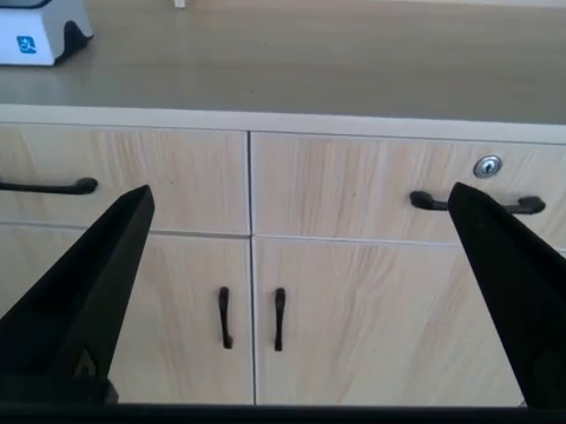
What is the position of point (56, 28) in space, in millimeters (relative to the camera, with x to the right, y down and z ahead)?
(-247, -200, 416)

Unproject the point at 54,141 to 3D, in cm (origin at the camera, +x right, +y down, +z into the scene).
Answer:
(-22.2, -6.8, 37.3)

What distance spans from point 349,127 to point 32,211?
0.360m

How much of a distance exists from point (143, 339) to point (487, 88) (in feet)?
1.887

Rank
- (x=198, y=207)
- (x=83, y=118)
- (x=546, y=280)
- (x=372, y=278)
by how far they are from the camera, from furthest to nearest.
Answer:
(x=372, y=278), (x=198, y=207), (x=83, y=118), (x=546, y=280)

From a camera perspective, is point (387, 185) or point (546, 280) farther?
point (387, 185)

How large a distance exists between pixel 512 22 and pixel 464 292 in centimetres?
45.8

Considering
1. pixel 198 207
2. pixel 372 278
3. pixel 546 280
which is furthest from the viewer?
pixel 372 278

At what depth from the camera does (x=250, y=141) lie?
369 millimetres

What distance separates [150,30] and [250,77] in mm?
223

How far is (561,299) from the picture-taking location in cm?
8.0

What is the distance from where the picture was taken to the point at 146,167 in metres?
0.391

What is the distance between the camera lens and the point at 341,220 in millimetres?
440

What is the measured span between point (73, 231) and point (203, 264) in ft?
0.515

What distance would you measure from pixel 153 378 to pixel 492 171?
615mm

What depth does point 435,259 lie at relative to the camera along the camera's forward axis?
1.611 feet

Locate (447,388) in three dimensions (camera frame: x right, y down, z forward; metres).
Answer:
(0.300, 0.322, 0.710)

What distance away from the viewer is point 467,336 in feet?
2.029

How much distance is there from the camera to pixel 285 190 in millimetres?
408

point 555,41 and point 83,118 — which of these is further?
point 555,41

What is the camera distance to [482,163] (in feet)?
1.275

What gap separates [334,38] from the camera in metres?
0.544

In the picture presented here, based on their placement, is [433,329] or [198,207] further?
[433,329]
